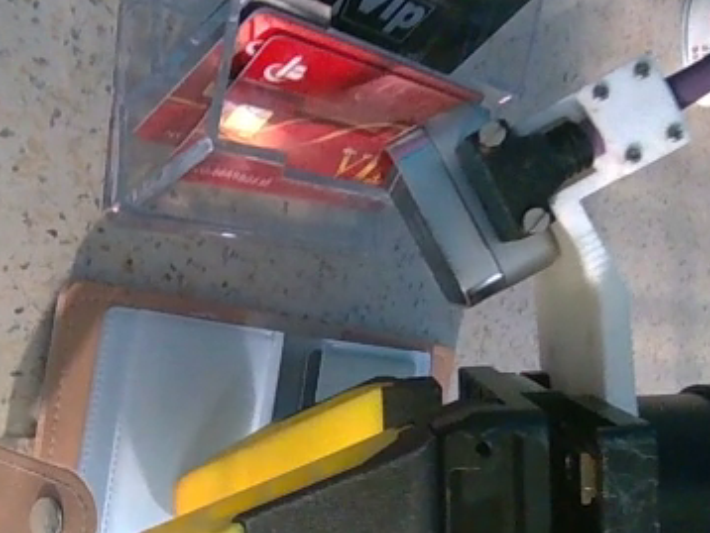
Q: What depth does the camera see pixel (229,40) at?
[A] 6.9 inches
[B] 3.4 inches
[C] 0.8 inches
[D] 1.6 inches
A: [A] 6.9 inches
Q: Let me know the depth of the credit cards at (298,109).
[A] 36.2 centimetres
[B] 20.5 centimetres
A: [B] 20.5 centimetres
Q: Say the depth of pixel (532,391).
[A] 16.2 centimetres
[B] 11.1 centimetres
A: [A] 16.2 centimetres
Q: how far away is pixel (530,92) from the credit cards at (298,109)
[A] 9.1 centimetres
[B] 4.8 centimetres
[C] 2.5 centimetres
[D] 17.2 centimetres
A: [D] 17.2 centimetres
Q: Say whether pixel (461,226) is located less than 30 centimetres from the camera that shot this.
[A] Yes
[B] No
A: [A] Yes
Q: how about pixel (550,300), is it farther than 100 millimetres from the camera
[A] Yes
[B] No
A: [A] Yes
